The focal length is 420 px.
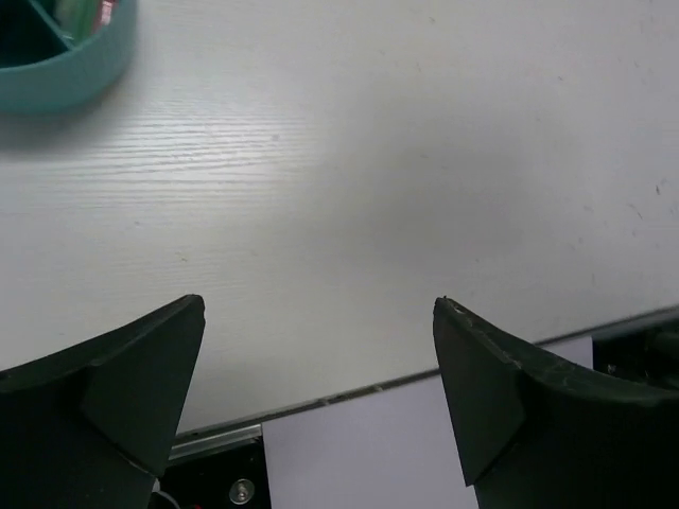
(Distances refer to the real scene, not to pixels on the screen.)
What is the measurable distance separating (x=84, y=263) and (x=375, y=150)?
0.253 metres

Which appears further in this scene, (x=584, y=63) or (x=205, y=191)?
(x=584, y=63)

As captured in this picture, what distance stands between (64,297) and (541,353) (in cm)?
30.6

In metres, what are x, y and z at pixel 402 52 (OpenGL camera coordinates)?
(0.067, 0.194, -0.389)

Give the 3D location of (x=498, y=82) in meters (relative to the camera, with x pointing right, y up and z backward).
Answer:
(0.175, 0.185, -0.434)

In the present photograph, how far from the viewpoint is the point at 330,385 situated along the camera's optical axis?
1.205 feet

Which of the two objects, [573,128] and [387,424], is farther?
[573,128]

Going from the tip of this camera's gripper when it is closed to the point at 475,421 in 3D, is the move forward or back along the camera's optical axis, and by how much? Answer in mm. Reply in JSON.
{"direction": "back", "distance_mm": 44}

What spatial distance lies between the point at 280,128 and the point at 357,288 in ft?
0.501

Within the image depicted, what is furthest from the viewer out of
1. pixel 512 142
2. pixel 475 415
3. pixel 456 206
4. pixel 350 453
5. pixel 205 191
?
pixel 512 142

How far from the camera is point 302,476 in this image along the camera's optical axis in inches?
14.09

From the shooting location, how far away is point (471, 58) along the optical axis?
0.419 meters

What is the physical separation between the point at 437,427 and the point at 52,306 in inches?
13.81

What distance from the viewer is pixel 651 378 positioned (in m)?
0.512

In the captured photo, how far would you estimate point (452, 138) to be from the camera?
0.412 m

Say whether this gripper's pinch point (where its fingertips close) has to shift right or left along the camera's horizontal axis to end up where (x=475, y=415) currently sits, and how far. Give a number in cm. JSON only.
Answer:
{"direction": "right", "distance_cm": 4.2}

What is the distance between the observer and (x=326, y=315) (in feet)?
1.194

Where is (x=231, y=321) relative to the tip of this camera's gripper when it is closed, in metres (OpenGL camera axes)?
(-0.074, -0.034, -0.184)

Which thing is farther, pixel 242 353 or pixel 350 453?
pixel 350 453

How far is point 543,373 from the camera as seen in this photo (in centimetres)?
7.9

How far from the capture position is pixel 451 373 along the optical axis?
12.6 centimetres

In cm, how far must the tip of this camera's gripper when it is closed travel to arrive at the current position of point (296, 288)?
20.6

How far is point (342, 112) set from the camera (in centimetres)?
36.6

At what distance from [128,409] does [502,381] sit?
8.6cm

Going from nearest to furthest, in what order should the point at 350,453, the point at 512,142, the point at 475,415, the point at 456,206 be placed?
the point at 475,415
the point at 350,453
the point at 456,206
the point at 512,142

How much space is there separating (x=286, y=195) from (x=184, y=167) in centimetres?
8.4

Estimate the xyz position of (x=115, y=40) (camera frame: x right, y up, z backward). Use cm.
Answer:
(-12.2, 12.3, -23.2)
